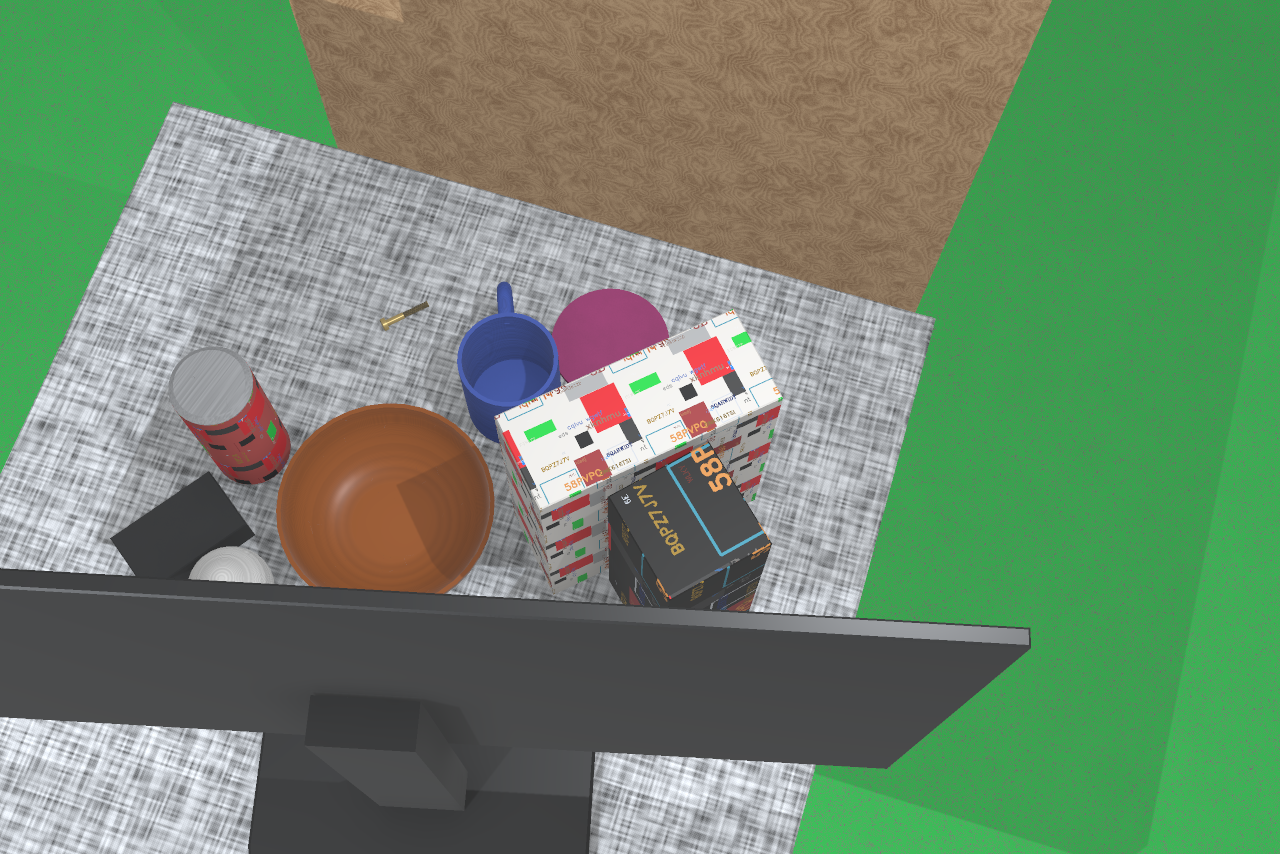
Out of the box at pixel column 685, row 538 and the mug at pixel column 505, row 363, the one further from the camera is the mug.
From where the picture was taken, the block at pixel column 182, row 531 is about 1.09 m away.
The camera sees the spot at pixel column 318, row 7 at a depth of 1.43 m.
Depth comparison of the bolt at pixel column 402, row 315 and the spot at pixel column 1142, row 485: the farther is the spot at pixel column 1142, row 485.
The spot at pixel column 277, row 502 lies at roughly 1.08 m from the camera.
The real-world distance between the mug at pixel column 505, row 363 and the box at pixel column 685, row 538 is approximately 0.29 m.
